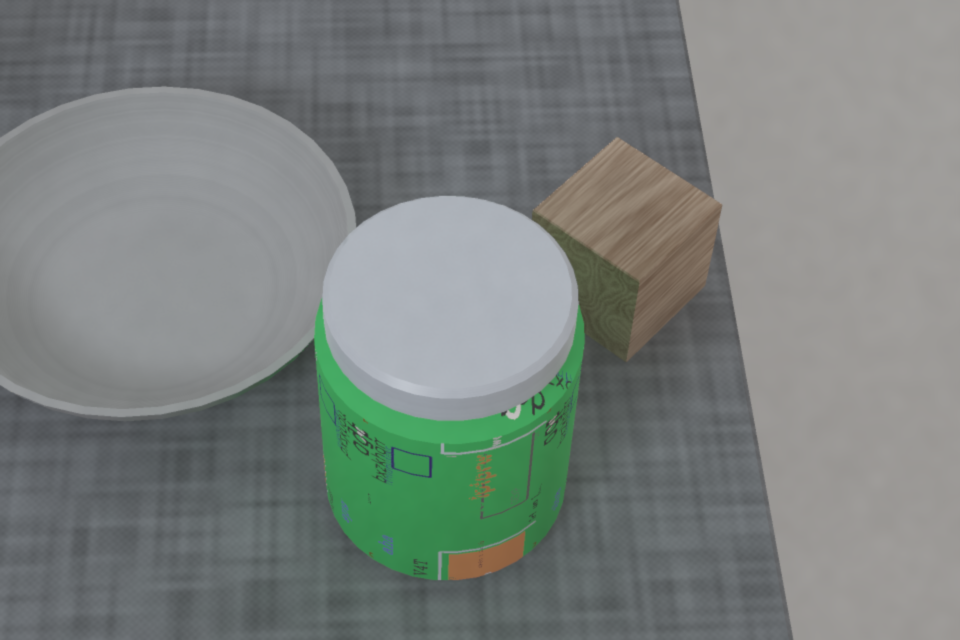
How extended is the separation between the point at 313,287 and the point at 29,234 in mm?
107

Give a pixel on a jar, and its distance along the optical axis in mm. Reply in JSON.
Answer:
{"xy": [448, 385], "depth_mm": 476}

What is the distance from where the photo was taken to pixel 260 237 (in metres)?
0.634

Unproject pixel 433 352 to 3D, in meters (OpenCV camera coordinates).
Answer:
(-0.013, 0.009, 0.483)

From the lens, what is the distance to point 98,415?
55.3 cm

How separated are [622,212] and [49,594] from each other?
227 mm

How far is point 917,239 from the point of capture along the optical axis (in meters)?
1.479

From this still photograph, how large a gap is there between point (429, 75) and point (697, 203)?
5.84 inches

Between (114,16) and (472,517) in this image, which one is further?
(114,16)

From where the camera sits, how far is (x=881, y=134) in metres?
1.551

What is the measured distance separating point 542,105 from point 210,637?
25.7cm

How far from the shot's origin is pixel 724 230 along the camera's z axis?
147.9 centimetres

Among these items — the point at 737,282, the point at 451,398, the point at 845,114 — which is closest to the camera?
the point at 451,398

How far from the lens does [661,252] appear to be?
1.915ft

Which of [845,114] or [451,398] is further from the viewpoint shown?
[845,114]

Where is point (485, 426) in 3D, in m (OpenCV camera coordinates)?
(0.002, 0.030, 0.489)

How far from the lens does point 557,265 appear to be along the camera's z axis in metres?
0.503

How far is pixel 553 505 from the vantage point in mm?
554
